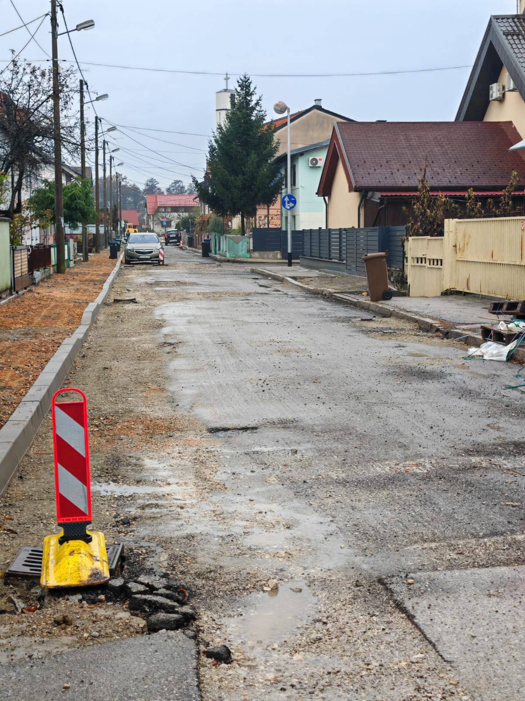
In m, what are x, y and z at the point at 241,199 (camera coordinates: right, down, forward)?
(-1.36, -9.87, 54.25)

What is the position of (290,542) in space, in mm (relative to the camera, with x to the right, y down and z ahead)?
(155, 1068, 4609)

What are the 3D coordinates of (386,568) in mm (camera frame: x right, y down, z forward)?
(634, 1107, 4219)

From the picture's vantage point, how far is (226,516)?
5.05 m

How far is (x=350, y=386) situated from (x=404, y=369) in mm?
1433

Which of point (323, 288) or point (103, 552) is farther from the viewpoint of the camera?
point (323, 288)

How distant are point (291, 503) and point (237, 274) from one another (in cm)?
2922

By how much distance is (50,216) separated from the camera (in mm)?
32969

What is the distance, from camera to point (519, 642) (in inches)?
135

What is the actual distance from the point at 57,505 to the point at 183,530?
87cm

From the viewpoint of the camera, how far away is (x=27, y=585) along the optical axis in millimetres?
4043

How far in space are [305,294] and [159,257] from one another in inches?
790

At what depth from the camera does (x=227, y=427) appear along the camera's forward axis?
24.2ft

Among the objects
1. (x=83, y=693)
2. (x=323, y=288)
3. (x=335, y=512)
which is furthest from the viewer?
(x=323, y=288)

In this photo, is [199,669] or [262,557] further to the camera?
[262,557]

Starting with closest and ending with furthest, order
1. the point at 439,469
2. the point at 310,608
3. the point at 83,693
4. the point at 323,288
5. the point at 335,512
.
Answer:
the point at 83,693 → the point at 310,608 → the point at 335,512 → the point at 439,469 → the point at 323,288

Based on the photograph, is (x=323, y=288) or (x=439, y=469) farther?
(x=323, y=288)

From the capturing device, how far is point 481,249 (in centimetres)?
1761

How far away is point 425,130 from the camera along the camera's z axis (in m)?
33.9

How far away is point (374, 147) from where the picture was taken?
108ft

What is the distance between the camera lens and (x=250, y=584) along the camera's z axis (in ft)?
13.3

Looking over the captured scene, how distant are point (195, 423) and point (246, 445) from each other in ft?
2.97

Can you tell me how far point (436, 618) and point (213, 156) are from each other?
54.3 meters
